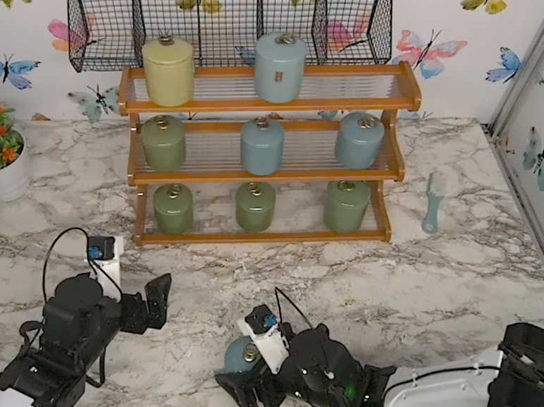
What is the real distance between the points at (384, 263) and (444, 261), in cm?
11.6
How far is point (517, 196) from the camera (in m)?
1.177
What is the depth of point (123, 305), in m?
0.740
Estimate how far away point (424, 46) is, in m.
1.113
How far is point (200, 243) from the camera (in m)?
1.041
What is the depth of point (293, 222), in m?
1.073
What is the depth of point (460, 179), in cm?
114.3
